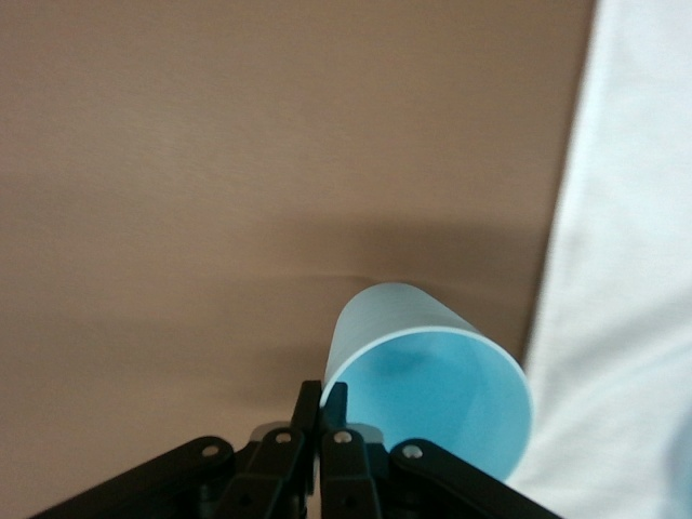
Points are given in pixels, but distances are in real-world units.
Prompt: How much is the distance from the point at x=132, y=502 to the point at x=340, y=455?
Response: 0.048 metres

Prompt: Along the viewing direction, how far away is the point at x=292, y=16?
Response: 0.213 metres

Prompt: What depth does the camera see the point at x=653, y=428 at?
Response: 0.249 metres

